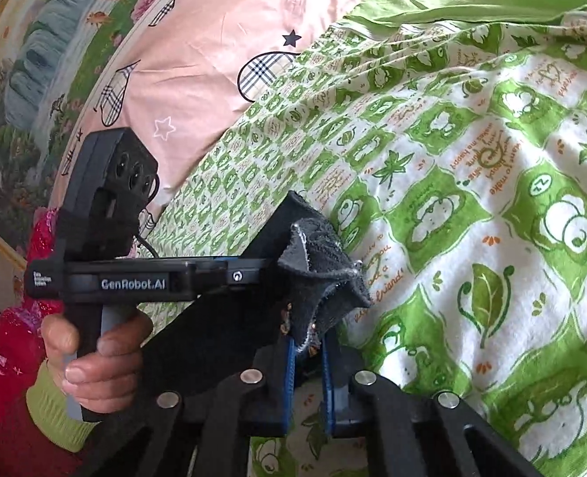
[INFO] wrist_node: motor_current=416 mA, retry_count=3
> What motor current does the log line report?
The log line reports a motor current of 416 mA.
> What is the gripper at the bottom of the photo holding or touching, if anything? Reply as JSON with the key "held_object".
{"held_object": "dark, crumpled fabric"}
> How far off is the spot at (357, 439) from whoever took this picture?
74 millimeters
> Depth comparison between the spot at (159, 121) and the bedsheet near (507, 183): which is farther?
The spot at (159, 121)
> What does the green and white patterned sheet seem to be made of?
It seems to be made of woven fabric.
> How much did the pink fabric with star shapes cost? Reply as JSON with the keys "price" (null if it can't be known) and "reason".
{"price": null, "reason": "The photo can't show what the fabric cost, so I can't tell."}
